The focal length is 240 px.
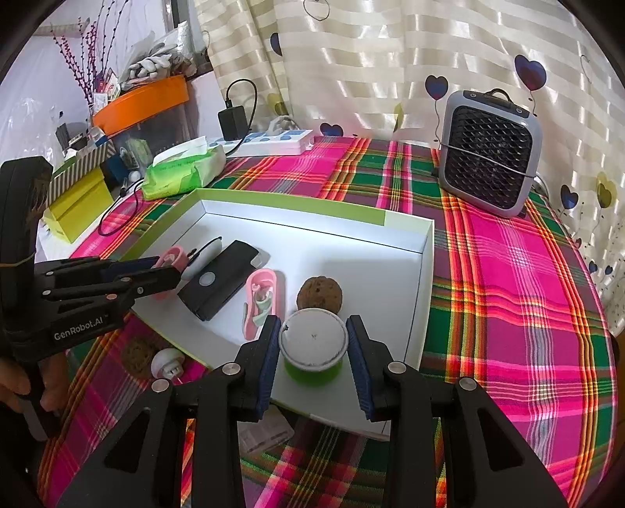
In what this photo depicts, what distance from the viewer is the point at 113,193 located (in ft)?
1.369

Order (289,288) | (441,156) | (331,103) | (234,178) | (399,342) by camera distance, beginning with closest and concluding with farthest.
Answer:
(399,342) → (289,288) → (441,156) → (234,178) → (331,103)

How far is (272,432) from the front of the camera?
0.087 meters

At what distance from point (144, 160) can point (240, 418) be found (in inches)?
23.37

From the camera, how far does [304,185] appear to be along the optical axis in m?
0.288

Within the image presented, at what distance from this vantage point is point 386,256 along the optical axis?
18.7 centimetres

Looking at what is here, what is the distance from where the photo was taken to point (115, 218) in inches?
12.44

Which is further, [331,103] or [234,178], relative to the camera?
[331,103]

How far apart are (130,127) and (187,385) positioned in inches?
22.07

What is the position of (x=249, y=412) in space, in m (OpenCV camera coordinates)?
(-0.020, 0.049, 0.065)

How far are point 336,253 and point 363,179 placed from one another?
0.141m

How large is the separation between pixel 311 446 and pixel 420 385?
0.074 metres

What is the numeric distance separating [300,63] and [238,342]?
43.9cm

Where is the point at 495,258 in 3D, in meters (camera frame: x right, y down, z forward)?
(0.169, -0.003, 0.174)

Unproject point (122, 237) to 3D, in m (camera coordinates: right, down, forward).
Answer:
(-0.276, -0.036, 0.268)

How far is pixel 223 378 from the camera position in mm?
72

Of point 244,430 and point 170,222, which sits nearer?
point 244,430

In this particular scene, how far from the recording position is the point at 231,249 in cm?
18.0

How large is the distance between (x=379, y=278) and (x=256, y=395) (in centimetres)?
12.8

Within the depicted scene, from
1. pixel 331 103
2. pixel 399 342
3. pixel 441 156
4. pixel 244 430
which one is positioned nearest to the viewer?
pixel 244 430

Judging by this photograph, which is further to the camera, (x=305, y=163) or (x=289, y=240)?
(x=305, y=163)

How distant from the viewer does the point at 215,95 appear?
44.7 cm

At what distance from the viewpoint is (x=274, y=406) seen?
0.102 metres
